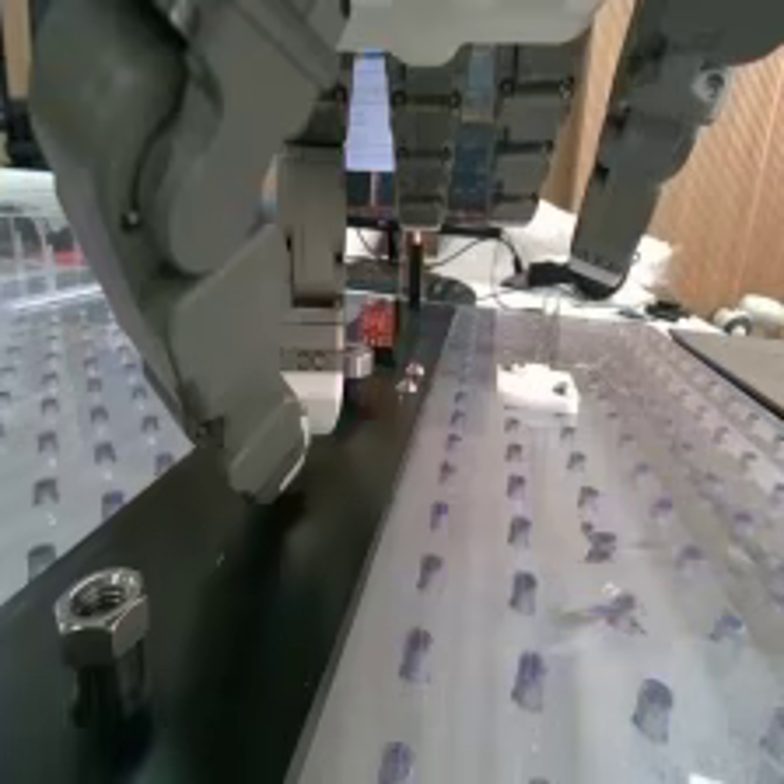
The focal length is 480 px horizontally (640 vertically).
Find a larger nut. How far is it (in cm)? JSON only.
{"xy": [103, 617], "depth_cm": 7.5}
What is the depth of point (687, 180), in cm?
220.9
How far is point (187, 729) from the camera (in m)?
0.08
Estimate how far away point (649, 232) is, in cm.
226.0
